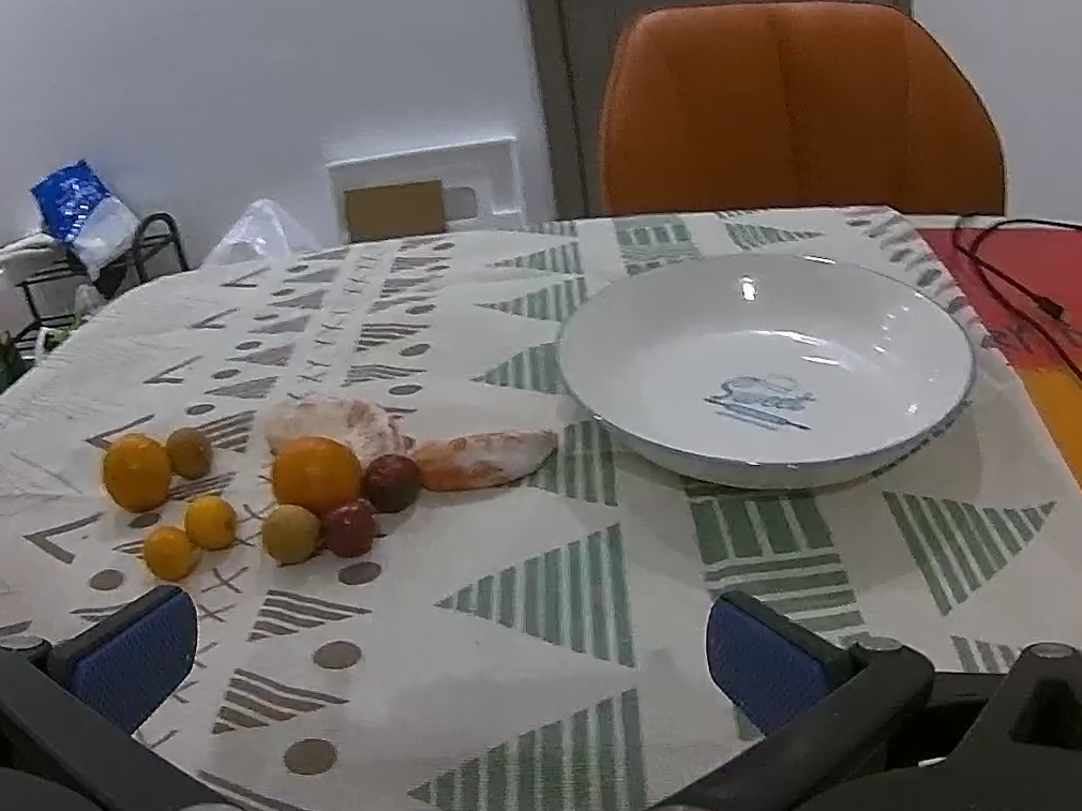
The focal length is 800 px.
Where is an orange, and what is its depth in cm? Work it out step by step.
Position in the image: (317, 475)
Edges: (273, 460), (361, 490)
Span in pixels = √((361 - 273)² + (490 - 460)²) = 93 px
Real span ≈ 4.2 cm
Distance from the camera = focal length × real span / span in pixels = 800 × 4.2 / 93 = 36.1 cm
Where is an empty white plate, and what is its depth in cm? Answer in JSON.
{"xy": [765, 365], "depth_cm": 39.7}
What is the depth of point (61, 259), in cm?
196.8
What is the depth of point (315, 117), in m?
1.82
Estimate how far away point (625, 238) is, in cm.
59.5
